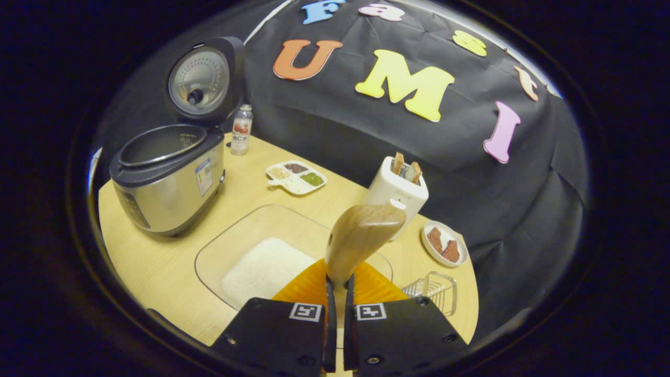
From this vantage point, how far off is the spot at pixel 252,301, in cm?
6.0 cm.
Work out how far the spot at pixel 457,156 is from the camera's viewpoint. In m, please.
0.534 m.
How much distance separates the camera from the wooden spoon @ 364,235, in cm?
8.1 cm.
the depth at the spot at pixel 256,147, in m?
0.603 m.
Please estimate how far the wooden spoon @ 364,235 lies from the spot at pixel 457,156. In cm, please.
67.7 cm.
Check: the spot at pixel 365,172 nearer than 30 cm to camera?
No.
